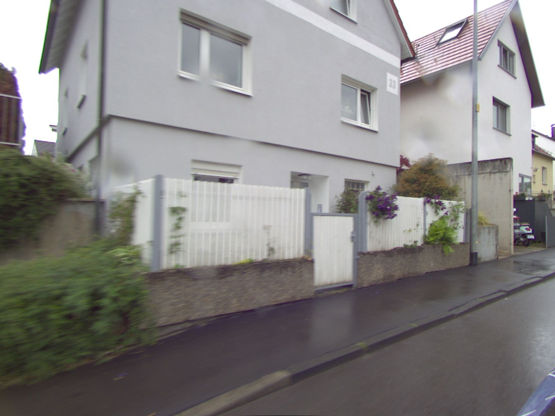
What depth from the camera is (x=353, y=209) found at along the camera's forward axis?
620 cm

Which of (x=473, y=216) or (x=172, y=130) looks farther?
(x=473, y=216)

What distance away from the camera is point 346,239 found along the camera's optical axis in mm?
5852

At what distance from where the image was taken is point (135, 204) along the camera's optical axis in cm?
443

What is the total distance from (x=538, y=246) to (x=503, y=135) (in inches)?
198

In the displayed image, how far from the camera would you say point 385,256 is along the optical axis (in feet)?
20.5

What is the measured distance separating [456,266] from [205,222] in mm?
6296

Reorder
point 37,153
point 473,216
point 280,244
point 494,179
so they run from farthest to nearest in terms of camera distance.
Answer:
point 494,179 > point 473,216 > point 37,153 > point 280,244

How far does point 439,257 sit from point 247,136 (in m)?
4.80

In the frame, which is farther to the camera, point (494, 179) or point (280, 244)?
point (494, 179)

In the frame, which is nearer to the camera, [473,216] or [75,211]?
[75,211]

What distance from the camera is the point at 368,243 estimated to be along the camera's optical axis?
611cm

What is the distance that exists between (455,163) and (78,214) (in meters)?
11.1

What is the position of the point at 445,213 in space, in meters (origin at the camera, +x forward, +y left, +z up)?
(7.62, -3.76, -0.11)

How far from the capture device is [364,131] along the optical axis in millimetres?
9368

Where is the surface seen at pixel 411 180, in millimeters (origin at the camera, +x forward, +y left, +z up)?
(9690, -3788, 752)

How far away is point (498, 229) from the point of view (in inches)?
412

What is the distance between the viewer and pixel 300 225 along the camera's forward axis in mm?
5097

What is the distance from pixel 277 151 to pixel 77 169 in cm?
393

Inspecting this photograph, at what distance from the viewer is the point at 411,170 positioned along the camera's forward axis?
9813 millimetres

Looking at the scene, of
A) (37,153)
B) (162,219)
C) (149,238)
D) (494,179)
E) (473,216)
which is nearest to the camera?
(162,219)

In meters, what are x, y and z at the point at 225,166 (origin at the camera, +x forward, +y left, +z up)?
(6.99, 1.06, 0.80)

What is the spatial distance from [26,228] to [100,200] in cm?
106
